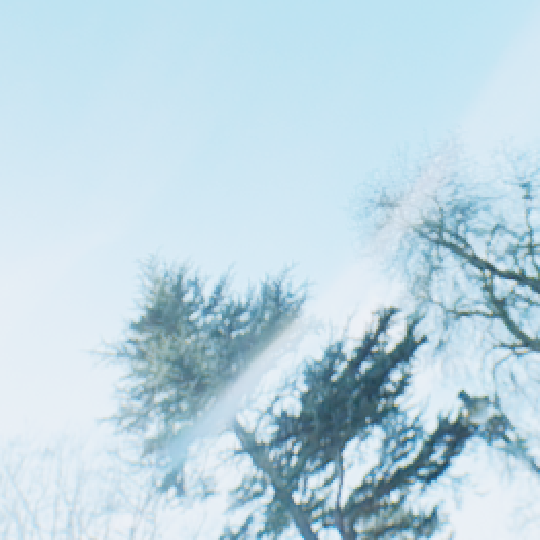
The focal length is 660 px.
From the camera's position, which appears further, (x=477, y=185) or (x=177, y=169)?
(x=177, y=169)

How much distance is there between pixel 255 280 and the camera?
70.7 metres

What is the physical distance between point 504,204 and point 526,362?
1498 cm

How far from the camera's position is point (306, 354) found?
69.6 metres

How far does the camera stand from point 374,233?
68.5 meters

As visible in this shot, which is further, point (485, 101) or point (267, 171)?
point (267, 171)

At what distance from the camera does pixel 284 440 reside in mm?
68883

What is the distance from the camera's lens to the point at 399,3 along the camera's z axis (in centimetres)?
6237

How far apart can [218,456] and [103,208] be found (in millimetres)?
27261

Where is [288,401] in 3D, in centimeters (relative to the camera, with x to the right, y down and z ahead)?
(210, 1224, 6928)

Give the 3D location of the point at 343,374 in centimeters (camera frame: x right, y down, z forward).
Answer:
(764, 972, 6886)

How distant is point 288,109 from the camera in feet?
223

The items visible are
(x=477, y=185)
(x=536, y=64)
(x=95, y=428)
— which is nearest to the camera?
(x=536, y=64)

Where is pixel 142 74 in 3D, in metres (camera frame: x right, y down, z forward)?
(-13.36, -20.90, 67.49)

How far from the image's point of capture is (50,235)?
69.2 metres

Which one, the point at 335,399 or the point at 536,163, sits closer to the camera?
the point at 536,163

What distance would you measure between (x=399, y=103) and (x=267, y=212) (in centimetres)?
1797

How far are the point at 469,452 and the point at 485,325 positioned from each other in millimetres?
11653

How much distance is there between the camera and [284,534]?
2653 inches

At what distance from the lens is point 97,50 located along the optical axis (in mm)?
66533

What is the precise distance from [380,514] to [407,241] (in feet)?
83.2

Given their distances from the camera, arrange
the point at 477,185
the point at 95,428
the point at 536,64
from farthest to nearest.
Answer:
the point at 95,428, the point at 477,185, the point at 536,64

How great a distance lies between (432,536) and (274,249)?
98.4 feet
